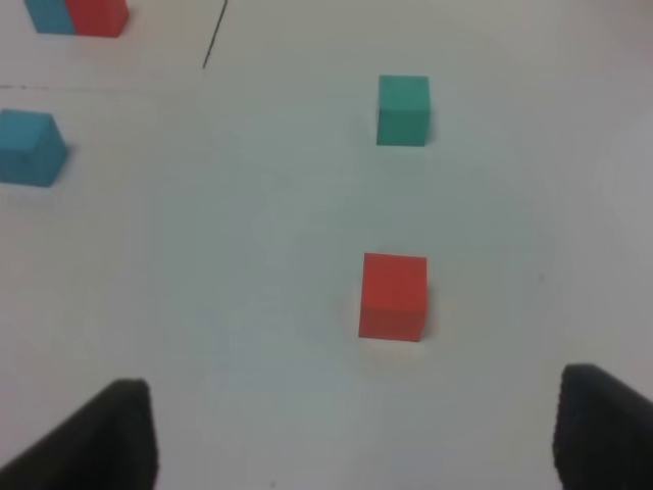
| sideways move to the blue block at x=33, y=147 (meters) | 0.21 left |
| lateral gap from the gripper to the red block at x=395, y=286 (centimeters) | 5 right |
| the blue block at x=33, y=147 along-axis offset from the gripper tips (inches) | 14 |
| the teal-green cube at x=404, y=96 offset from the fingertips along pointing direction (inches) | 16 |
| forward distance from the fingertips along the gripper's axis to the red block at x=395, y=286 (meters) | 0.24 |
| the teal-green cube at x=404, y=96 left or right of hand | right |
